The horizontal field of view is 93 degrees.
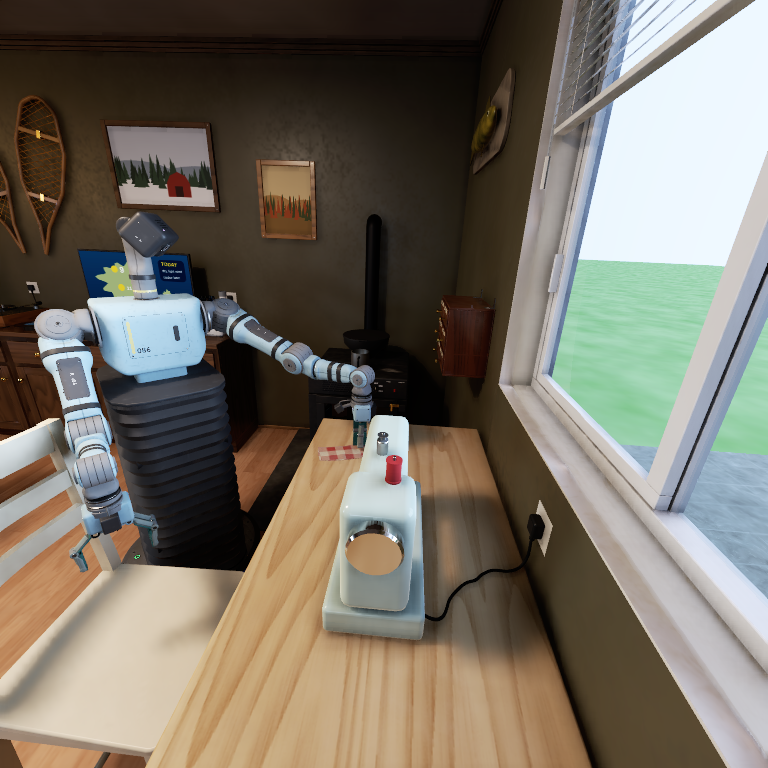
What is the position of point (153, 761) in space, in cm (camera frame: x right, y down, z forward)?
(-30.6, 50.1, 48.2)

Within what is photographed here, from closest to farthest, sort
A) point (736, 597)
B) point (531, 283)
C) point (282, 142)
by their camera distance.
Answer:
point (736, 597) → point (531, 283) → point (282, 142)

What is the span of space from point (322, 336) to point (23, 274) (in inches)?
85.26

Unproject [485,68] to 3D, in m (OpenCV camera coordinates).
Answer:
(0.506, -1.574, 1.811)

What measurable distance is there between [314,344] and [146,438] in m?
1.640

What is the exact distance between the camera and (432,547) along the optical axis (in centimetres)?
84.0

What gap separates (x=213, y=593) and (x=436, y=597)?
27.41 inches

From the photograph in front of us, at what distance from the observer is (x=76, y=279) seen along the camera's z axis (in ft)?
8.396

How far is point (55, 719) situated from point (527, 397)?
1.328m

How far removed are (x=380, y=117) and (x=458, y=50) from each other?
19.91 inches

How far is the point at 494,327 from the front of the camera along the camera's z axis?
1.269 meters

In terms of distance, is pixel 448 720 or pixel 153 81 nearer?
pixel 448 720

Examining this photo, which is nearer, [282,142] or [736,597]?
[736,597]

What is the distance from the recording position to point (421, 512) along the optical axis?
0.873m

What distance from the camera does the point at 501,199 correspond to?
50.79 inches

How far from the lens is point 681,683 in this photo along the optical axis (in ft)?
1.225

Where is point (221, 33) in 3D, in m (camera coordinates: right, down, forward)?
(-0.869, -1.875, 1.942)

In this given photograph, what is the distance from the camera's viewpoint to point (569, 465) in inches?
29.16

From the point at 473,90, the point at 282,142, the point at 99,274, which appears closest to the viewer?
the point at 473,90

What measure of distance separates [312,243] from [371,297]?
52.4 cm

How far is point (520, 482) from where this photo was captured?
896 millimetres

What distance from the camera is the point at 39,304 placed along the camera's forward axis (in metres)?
2.497

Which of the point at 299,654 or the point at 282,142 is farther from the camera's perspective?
the point at 282,142
